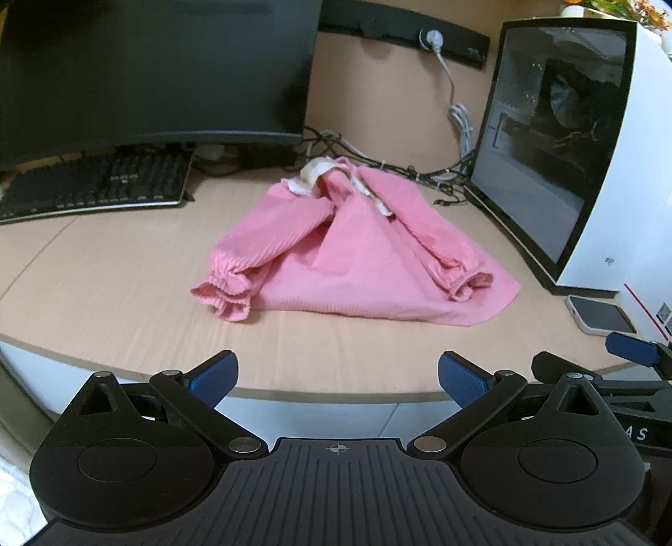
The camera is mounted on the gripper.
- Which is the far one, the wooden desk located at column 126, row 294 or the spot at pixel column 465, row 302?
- the spot at pixel column 465, row 302
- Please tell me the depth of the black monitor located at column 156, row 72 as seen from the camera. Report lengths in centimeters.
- 34.8 cm
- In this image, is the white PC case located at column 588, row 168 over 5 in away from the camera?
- yes
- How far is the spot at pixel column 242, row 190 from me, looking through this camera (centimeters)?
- 49.6 cm
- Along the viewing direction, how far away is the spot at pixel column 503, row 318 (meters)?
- 0.327 m
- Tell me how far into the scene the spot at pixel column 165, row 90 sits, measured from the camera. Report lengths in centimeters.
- 36.8 cm
